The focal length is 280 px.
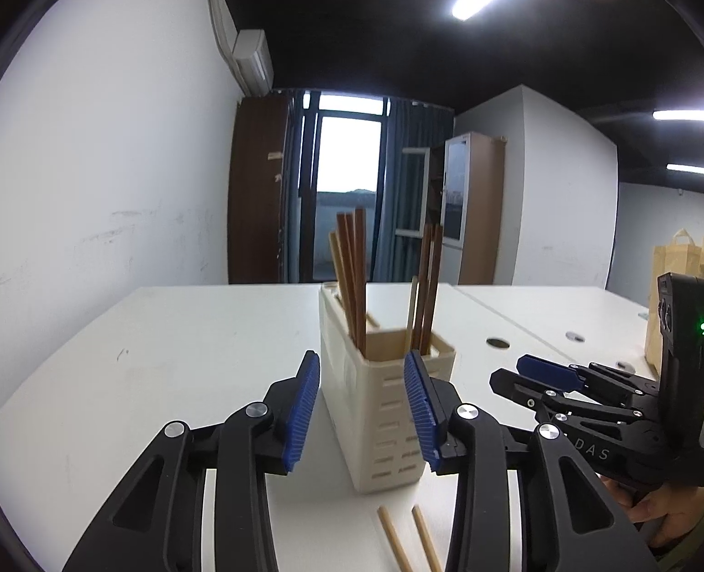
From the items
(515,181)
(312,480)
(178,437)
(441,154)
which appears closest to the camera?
(178,437)

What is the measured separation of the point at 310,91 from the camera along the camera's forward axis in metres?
2.641

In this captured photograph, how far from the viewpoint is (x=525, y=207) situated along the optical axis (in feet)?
6.212

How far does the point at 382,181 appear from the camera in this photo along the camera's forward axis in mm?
3029

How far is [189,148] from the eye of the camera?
1148 millimetres

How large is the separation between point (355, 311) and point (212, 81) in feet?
5.944

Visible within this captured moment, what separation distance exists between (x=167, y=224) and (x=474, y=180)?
2173 millimetres

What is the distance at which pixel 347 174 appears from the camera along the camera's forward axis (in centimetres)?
305.3

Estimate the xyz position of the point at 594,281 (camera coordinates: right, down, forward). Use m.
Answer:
(2.601, -0.063, 2.191)

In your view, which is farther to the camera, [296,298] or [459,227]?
[459,227]

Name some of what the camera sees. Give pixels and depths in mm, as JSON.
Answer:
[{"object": "cream utensil holder", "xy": [379, 400], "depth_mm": 186}, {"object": "white table", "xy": [174, 345], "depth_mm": 460}]

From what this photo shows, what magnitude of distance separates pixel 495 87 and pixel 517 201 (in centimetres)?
128.1

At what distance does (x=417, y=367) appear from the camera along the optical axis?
0.358 ft

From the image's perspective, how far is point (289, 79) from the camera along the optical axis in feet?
7.611

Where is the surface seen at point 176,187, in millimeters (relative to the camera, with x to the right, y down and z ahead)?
(-834, -467, 1085)

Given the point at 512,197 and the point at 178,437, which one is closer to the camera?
the point at 178,437

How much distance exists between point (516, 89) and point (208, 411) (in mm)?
2842

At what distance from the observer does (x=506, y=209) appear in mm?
2088
